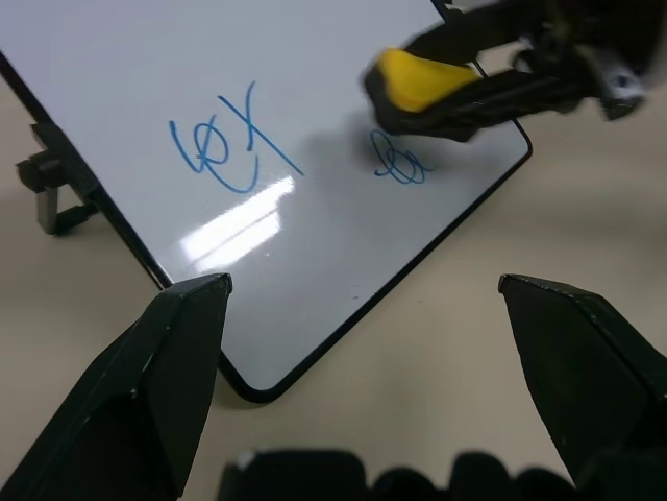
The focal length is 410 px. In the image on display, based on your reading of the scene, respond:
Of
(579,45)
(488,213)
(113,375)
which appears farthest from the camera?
(488,213)

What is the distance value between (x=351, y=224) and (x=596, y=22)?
0.132 metres

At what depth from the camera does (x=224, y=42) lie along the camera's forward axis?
0.208 meters

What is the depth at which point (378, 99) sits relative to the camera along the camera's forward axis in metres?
0.183

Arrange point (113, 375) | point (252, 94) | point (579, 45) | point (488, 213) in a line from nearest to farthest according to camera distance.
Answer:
point (113, 375), point (579, 45), point (252, 94), point (488, 213)

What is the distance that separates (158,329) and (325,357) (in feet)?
0.418

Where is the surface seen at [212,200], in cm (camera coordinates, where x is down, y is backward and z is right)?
(-2.3, -18.2, -5.4)

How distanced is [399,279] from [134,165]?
0.136 metres

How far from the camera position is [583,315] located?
0.073 metres

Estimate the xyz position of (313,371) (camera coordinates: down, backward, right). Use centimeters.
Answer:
(5.2, -18.4, -1.0)

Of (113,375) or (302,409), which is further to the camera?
(302,409)

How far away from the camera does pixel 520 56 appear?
207 mm

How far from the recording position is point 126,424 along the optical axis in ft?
0.196

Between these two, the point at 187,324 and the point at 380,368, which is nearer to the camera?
the point at 187,324

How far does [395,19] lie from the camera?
0.917ft

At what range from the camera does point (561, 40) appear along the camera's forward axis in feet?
0.577

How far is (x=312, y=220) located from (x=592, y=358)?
0.485 feet

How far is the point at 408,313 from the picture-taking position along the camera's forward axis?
8.22 inches

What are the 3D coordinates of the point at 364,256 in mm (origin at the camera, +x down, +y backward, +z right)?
(1, -212, 15)

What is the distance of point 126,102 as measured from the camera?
176 millimetres

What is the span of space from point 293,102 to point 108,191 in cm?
10.3

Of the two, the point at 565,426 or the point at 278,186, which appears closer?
the point at 565,426

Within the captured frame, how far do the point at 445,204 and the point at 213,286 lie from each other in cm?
18.8
